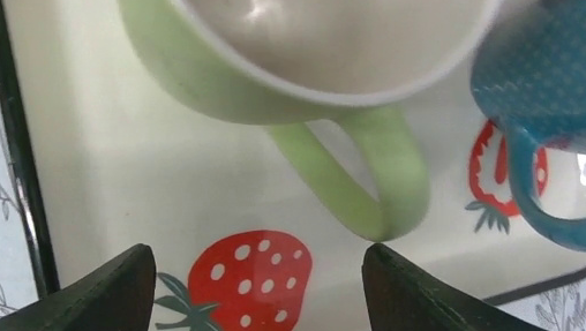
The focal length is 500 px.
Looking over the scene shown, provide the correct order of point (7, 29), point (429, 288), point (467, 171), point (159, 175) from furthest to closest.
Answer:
point (467, 171) > point (159, 175) > point (7, 29) > point (429, 288)

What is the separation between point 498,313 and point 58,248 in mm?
143

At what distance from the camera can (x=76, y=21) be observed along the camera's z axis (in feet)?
0.567

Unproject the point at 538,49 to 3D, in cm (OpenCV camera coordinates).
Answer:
(8.8, -4.2, 18.7)

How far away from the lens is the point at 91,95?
0.572ft

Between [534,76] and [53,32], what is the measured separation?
0.173 meters

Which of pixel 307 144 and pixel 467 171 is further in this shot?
pixel 467 171

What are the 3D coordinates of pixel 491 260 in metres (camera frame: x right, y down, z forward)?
(0.092, 0.044, 0.236)

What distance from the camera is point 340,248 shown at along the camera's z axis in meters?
0.209

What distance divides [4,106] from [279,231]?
108 millimetres

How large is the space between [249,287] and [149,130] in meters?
0.072

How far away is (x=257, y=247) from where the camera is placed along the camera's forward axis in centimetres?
19.6

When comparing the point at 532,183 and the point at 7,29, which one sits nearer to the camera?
the point at 7,29

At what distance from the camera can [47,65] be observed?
0.555 feet

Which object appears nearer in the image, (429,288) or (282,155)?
(429,288)

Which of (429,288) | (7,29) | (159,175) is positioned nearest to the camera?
(429,288)

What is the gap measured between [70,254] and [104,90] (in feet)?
0.196

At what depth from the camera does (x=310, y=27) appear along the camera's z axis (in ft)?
0.627

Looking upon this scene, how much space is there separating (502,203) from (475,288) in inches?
1.65

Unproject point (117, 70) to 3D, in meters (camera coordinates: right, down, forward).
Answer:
(-0.064, -0.034, 0.178)

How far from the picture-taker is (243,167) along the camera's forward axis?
0.637ft

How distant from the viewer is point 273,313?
197 mm

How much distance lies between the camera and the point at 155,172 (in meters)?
0.182
